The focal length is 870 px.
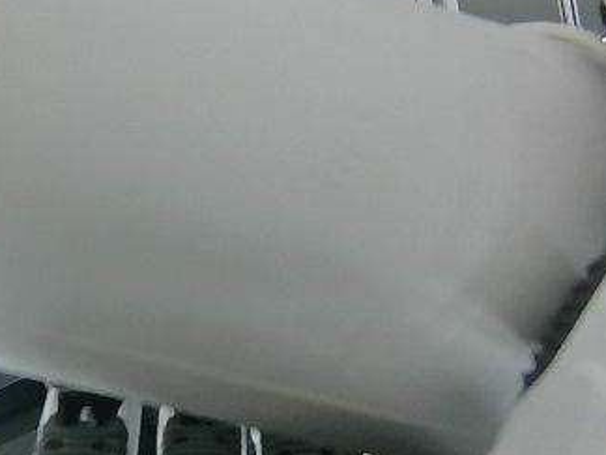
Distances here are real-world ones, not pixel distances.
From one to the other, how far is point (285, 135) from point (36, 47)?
32 millimetres

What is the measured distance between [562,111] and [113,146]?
6.1cm

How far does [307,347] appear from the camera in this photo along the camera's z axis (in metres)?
0.117

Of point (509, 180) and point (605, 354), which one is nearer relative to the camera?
point (605, 354)

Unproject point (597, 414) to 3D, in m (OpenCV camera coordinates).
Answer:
(0.030, 0.019, 0.092)

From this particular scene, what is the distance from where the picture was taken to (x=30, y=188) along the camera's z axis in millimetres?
104

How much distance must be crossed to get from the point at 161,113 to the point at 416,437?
61mm

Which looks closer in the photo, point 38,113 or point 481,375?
point 38,113

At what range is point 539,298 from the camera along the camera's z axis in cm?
12.0

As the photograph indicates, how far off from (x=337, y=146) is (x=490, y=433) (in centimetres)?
5.0

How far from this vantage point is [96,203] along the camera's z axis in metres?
0.106

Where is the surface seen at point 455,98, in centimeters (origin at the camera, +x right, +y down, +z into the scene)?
(2.0, -1.7, 11.8)

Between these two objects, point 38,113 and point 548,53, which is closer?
point 38,113

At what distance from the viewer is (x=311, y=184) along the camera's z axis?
0.360ft

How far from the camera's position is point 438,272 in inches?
4.53

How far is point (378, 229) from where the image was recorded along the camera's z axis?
11.2cm

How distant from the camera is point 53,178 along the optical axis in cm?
10.4

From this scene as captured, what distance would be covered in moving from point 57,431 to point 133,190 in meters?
0.074

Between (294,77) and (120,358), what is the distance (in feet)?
0.147

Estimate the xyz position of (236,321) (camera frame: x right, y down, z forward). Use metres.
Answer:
(-0.009, 0.012, 0.114)

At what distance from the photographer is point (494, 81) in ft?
0.400
